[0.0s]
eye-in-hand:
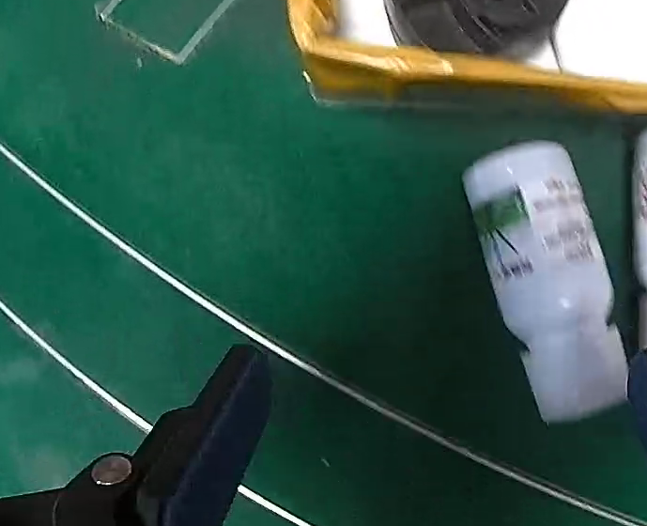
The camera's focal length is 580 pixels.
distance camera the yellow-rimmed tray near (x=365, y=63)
approximately 14.9 centimetres
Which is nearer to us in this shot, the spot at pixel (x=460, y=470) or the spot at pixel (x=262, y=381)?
the spot at pixel (x=262, y=381)
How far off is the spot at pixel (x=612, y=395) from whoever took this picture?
approximately 14.5 centimetres
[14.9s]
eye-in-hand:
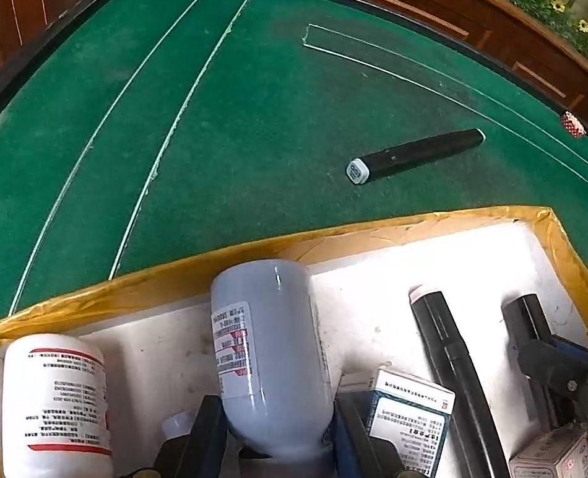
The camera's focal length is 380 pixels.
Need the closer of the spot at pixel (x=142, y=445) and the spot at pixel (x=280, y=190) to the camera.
the spot at pixel (x=142, y=445)
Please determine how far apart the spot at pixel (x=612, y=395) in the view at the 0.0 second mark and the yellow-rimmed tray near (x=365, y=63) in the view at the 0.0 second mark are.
approximately 11.6 centimetres
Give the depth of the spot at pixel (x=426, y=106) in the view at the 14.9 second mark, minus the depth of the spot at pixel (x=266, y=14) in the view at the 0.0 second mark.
9.2 centimetres
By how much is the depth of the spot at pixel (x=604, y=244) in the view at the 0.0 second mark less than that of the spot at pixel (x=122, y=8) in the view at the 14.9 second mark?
10.2 centimetres
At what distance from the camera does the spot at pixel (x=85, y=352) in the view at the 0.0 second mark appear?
approximately 18.3 centimetres
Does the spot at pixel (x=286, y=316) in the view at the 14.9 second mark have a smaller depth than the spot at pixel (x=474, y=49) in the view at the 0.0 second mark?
yes
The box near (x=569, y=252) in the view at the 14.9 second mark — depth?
approximately 18.1 centimetres
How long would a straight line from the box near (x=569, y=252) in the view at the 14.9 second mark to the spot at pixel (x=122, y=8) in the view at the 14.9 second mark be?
approximately 40.0 centimetres
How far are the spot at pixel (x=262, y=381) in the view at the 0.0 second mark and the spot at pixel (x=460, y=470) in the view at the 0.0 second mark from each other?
approximately 9.1 centimetres
